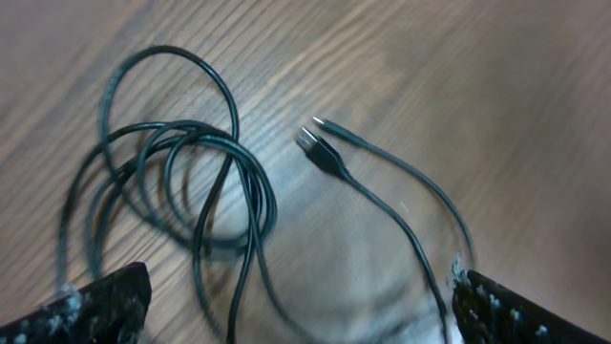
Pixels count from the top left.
Query: How big is the gap between the gripper tips and the silver-tipped plug at (306,139)? Measure in cm. A rough figure will do.
Result: ~15 cm
